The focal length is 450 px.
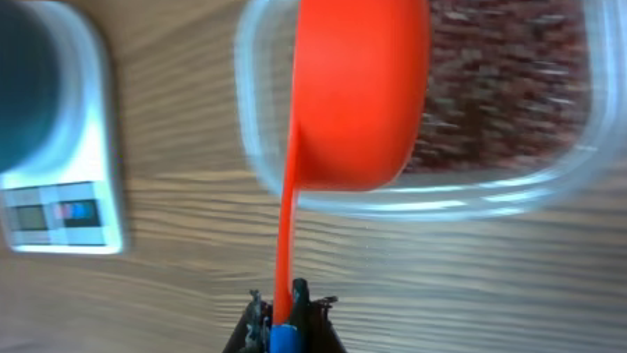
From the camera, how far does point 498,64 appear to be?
20.8 cm

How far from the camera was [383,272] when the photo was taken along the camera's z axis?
0.276 meters

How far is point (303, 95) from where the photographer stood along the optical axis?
93 mm

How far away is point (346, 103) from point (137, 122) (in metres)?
0.311

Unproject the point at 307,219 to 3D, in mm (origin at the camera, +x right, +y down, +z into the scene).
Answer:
(-4, 28, 298)

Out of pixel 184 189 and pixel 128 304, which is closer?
pixel 184 189

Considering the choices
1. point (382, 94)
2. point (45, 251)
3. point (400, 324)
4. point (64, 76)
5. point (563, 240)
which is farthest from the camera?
point (45, 251)

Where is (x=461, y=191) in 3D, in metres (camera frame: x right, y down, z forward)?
(0.060, 0.006, 0.187)

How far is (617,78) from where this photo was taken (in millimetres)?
156

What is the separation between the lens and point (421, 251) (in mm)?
264

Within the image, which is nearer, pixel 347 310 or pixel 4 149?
pixel 347 310

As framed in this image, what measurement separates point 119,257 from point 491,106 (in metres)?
0.321

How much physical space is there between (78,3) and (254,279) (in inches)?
11.46

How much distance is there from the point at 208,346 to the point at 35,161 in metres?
0.206

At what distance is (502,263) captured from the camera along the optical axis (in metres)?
0.245

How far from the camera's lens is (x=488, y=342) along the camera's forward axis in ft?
0.823

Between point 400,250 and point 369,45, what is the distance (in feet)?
0.639

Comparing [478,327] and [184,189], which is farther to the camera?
[184,189]

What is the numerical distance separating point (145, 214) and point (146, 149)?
2.07 inches

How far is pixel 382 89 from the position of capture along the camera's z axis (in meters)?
0.094

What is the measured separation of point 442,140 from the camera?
9.01 inches

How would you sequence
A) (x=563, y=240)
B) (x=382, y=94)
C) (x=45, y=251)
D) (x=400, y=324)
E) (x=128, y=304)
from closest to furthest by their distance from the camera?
1. (x=382, y=94)
2. (x=563, y=240)
3. (x=400, y=324)
4. (x=128, y=304)
5. (x=45, y=251)

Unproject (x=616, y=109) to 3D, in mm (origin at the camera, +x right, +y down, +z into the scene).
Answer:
(103, -23, 156)
